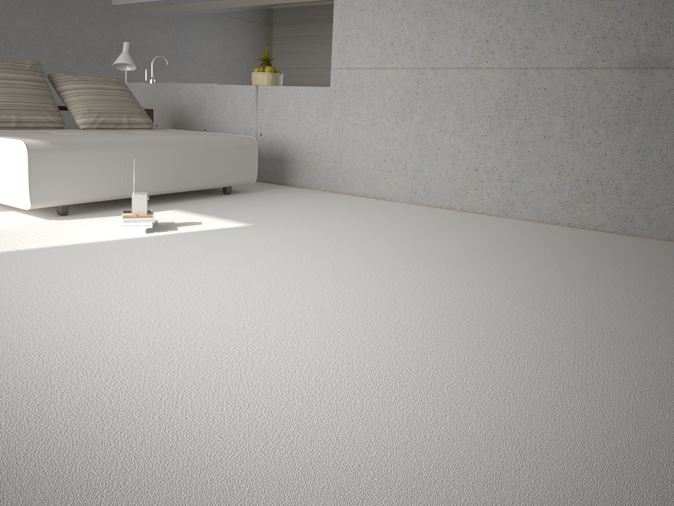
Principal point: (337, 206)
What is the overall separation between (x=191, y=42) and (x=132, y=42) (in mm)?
1137

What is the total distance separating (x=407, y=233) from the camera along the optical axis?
3.93m

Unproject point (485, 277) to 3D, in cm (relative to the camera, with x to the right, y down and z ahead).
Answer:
(75, 36, 295)

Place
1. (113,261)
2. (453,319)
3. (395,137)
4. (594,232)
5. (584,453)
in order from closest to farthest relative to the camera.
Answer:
(584,453), (453,319), (113,261), (594,232), (395,137)

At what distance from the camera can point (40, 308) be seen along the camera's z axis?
7.34 ft

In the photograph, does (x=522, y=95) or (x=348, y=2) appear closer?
(x=522, y=95)

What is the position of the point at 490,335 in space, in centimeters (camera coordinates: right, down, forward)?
(57, 48, 217)

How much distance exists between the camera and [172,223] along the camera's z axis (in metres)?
3.90

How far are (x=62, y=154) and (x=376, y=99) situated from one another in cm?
270

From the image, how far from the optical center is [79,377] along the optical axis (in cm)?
170

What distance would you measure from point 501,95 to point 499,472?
375 cm

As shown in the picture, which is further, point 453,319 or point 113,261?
point 113,261

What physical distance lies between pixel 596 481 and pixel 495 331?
2.97ft

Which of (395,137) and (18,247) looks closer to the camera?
(18,247)

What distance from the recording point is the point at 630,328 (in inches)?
91.3

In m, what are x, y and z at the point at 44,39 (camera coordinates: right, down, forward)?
(-3.82, -2.17, 7.60)

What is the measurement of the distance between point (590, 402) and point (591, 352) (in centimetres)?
40

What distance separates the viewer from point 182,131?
5747mm

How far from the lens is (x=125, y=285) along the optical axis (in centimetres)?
256

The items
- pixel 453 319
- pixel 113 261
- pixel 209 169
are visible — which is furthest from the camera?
pixel 209 169

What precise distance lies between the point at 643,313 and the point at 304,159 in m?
3.86

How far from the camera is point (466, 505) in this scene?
1.22 meters

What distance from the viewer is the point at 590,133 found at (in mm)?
4305
